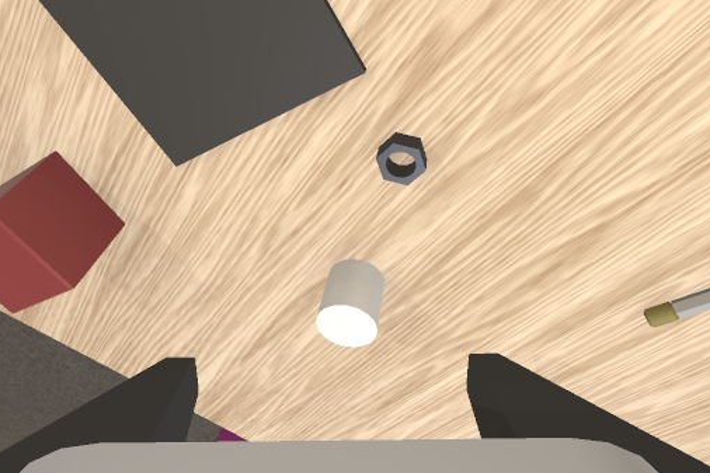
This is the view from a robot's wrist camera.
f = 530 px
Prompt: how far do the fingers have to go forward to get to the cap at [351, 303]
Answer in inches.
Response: Still 3.4 in.

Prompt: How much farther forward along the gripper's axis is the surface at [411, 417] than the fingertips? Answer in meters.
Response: It's 0.141 m.

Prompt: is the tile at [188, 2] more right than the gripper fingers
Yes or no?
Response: No.

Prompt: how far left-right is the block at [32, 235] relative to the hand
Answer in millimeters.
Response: That's 117 mm left.

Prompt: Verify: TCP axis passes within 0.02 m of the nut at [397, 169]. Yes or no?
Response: No.

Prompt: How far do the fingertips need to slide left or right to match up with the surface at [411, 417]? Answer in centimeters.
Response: About 4.7 cm right, I think.

